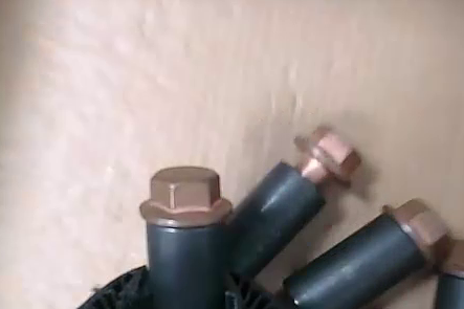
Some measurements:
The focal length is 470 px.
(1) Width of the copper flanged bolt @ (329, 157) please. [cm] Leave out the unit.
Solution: 1.9
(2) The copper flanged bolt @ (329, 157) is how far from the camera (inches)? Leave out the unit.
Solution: 5.2
